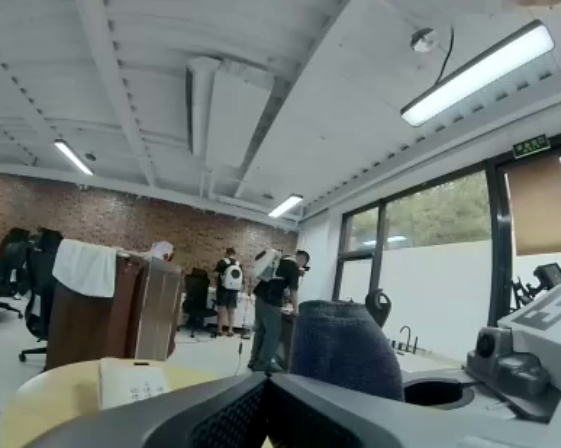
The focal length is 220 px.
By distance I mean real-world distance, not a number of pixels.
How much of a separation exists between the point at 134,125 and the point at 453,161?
4.026 meters

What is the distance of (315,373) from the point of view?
10.6cm

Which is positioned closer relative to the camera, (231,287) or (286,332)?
(286,332)

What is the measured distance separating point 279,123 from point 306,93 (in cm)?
45.0

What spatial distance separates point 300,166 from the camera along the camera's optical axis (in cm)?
339.0

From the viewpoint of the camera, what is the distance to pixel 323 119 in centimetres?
243.0

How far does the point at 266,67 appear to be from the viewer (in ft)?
6.164

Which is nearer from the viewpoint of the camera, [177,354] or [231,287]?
[177,354]

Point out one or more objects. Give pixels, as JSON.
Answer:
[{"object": "white beamed ceiling", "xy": [205, 9]}]

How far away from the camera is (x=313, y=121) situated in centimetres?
247.2

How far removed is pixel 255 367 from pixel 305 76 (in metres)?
2.995

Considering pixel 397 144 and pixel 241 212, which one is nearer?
pixel 397 144

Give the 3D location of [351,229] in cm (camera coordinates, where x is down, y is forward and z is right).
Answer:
(8.2, 392.9, 128.7)

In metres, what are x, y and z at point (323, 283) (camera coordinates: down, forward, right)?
(1.039, 3.764, 0.787)

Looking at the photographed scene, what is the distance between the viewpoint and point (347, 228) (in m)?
3.996

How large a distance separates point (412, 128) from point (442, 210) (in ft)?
3.432

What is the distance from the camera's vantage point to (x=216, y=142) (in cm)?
258.6

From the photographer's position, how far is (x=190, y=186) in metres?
4.400
